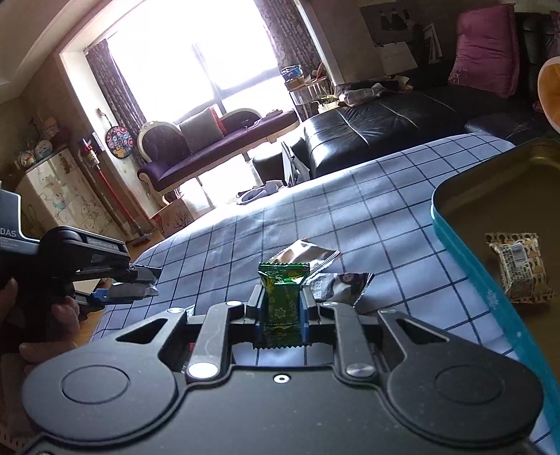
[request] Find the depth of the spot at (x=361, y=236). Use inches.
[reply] 9.9 inches
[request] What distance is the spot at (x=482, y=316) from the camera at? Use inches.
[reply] 5.4 inches
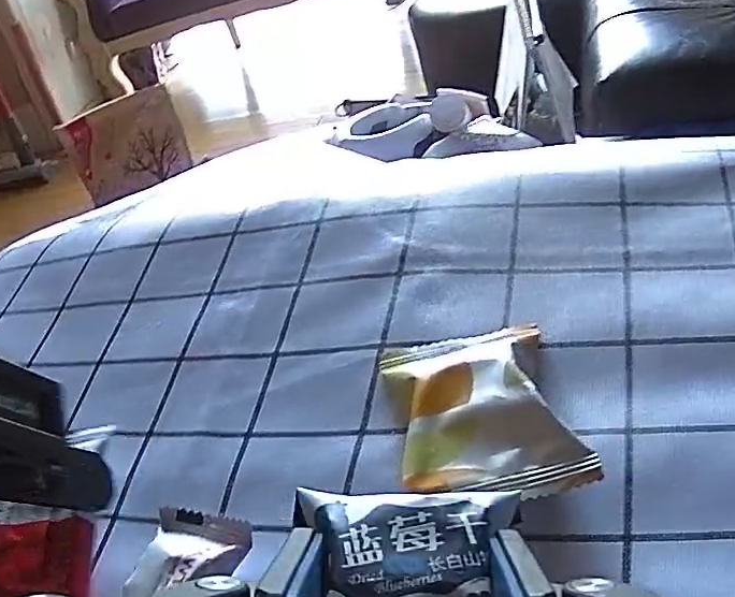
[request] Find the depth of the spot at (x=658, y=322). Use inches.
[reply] 9.7 inches
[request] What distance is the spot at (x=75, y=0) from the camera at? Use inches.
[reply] 90.6 inches
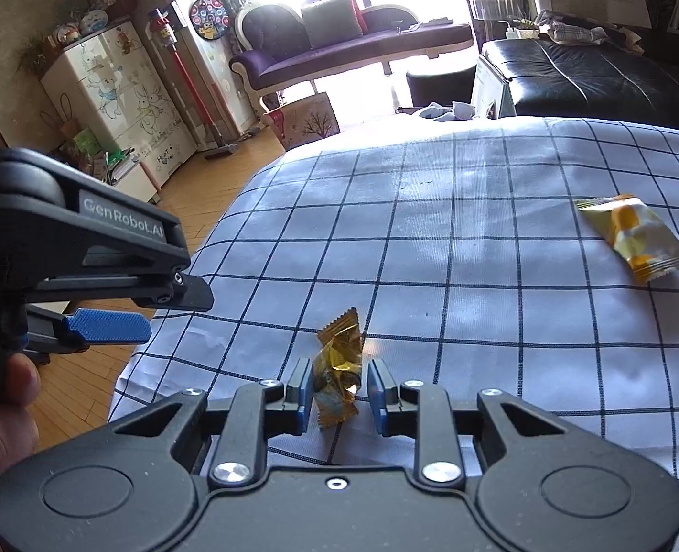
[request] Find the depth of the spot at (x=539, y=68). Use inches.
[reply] 39.9 inches
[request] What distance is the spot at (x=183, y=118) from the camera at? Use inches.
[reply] 90.0 inches
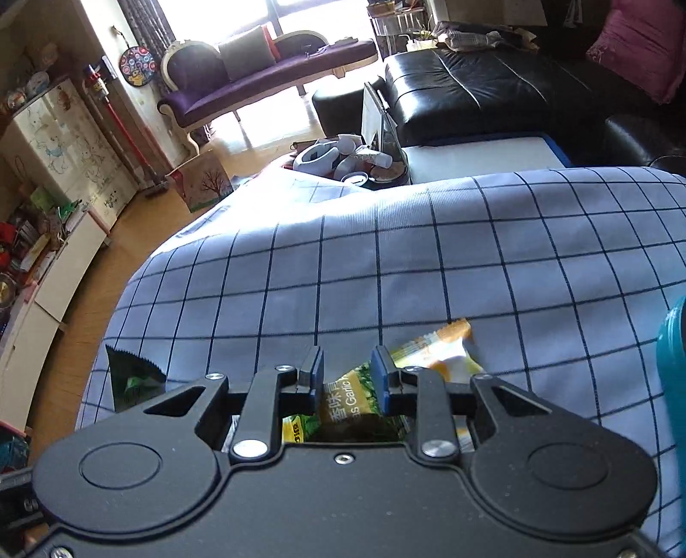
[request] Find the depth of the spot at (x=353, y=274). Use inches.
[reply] 8.2 inches
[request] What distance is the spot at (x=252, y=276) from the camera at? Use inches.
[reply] 9.3 inches
